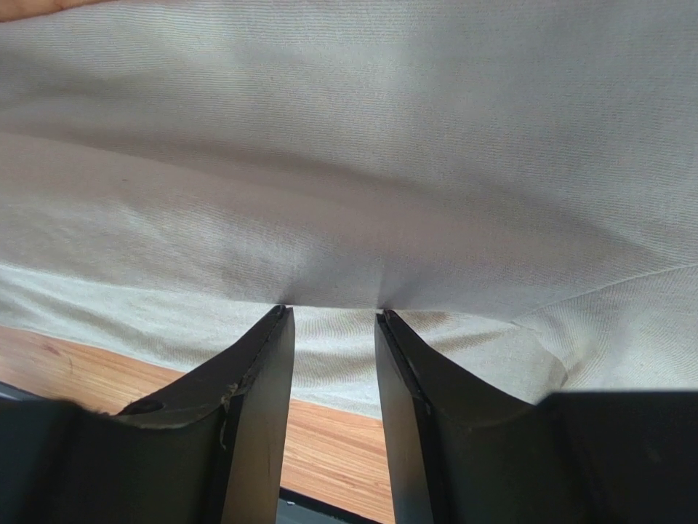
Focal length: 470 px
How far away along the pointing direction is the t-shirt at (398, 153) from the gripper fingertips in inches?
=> 1.4 in
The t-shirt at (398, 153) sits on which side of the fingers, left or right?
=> Right
